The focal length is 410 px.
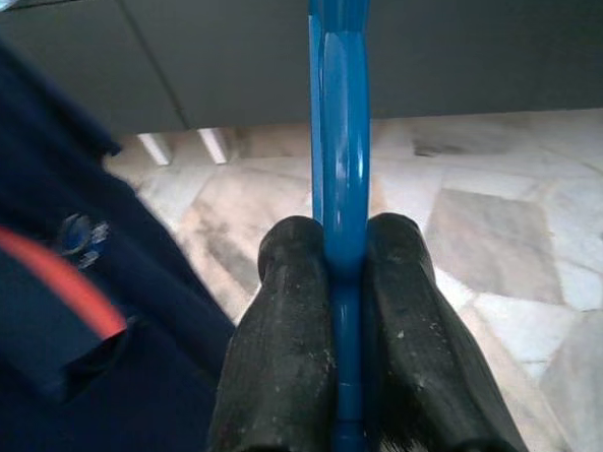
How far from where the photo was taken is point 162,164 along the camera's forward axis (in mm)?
1175

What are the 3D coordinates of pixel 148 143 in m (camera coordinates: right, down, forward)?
(-0.413, -0.223, 1.116)

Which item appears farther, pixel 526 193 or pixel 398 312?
pixel 526 193

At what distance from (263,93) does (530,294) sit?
2.147 ft

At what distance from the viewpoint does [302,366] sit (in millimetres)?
56

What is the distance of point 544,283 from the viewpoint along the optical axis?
78.0cm

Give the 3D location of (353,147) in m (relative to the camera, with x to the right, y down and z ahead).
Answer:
(0.010, -0.014, 0.076)

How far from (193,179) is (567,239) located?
894mm

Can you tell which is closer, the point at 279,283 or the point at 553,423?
the point at 279,283

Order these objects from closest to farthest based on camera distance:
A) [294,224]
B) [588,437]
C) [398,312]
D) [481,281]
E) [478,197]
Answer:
[398,312] → [294,224] → [588,437] → [481,281] → [478,197]

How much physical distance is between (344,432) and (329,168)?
48 mm

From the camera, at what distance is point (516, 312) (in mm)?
760

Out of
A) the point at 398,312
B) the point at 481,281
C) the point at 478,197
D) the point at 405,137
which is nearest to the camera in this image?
the point at 398,312

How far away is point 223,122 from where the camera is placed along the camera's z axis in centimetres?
91.2

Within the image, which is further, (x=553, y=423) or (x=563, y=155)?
(x=563, y=155)

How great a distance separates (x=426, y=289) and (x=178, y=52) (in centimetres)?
84.9

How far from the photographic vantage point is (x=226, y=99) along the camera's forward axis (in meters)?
0.863

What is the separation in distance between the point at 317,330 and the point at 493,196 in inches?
37.50

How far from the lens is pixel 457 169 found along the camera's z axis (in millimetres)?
971

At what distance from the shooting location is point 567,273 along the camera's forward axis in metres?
0.782

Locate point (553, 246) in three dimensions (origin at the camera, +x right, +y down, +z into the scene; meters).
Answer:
(0.512, 0.042, 0.818)

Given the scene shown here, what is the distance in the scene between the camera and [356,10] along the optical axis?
0.256 ft

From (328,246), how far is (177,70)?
0.854 metres
